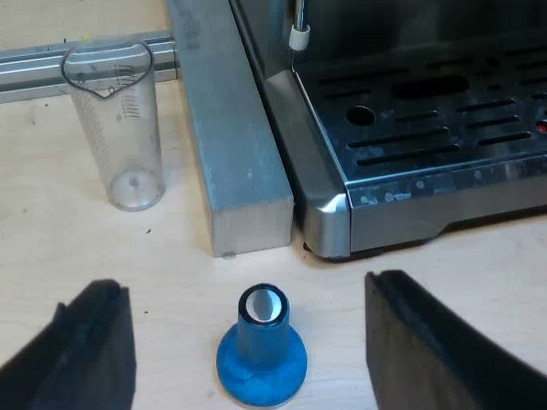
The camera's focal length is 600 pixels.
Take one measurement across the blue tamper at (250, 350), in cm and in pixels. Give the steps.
Physical size ~ 4.9 cm
Edge pixels: (216, 363), (298, 333)
Size in pixels = sqrt((298 - 216)**2 + (363 - 333)**2) = 87 px
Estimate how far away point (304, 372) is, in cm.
33.1
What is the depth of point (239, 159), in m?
0.379
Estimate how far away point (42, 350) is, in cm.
8.7
